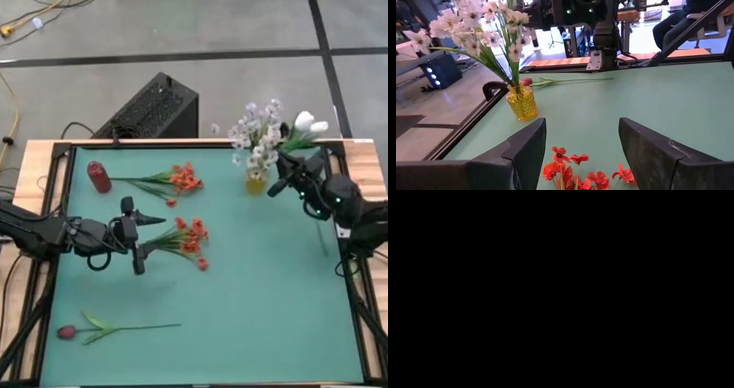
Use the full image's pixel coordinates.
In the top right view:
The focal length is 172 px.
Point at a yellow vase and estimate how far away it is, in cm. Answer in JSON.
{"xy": [521, 102], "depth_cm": 44.3}
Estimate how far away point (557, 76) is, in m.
0.656
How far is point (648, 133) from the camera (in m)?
0.081
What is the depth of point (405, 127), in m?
2.210
